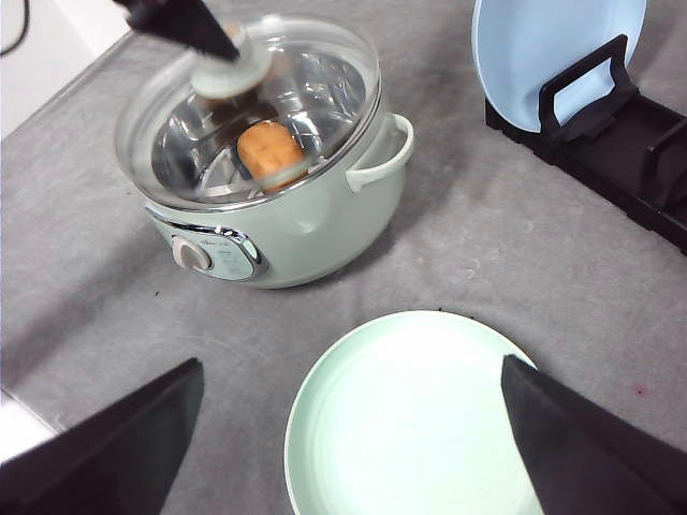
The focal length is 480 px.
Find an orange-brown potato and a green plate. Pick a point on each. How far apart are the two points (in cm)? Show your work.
Orange-brown potato: at (272, 152), depth: about 45.5 cm
Green plate: at (419, 430), depth: about 36.7 cm
Gap in the image plane: about 26.1 cm
Depth gap = 45.5 - 36.7 = 8.8 cm
Total distance = sqrt(gap in the image plane^2 + depth gap^2) = sqrt(26.1^2 + 8.8^2) = 27.5 cm
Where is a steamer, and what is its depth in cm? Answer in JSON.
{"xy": [311, 232], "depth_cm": 40.0}
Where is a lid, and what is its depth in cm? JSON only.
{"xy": [311, 87], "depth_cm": 51.2}
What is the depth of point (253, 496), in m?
0.38
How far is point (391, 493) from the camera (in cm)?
34.8
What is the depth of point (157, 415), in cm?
9.8
